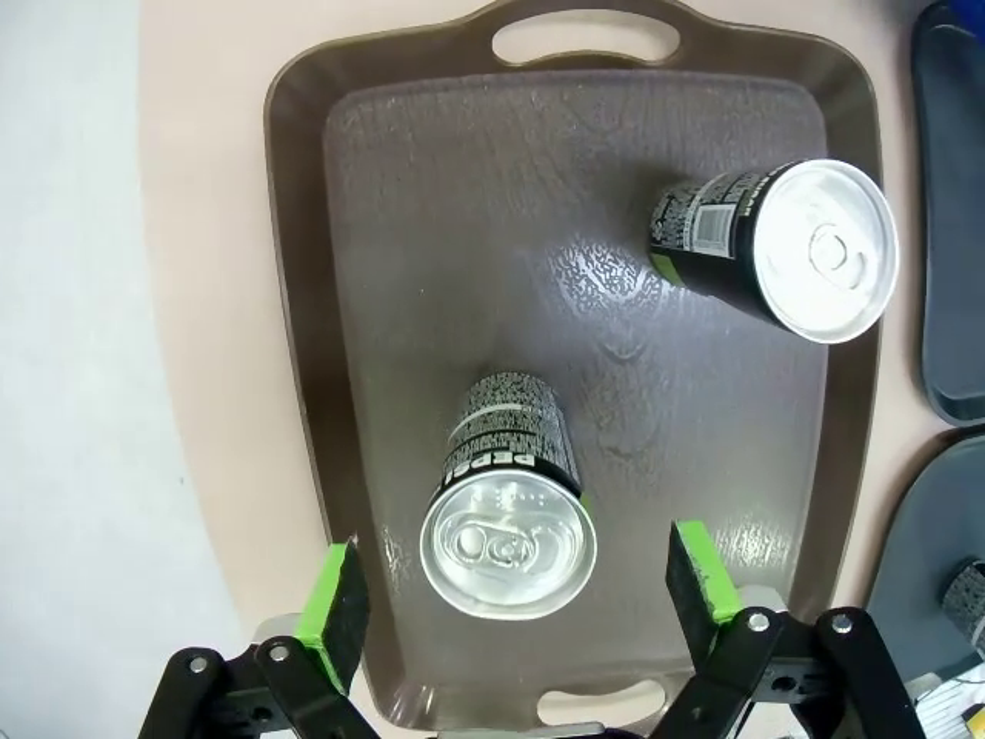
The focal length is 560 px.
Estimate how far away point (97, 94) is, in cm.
23.2
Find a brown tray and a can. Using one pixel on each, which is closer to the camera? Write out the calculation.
Brown tray: pixel (487, 191), depth ≈ 24.2 cm
Can: pixel (508, 531), depth ≈ 15.6 cm
Depths: 15.6 < 24.2
Answer: can
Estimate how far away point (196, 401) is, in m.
0.277
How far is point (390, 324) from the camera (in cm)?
26.1
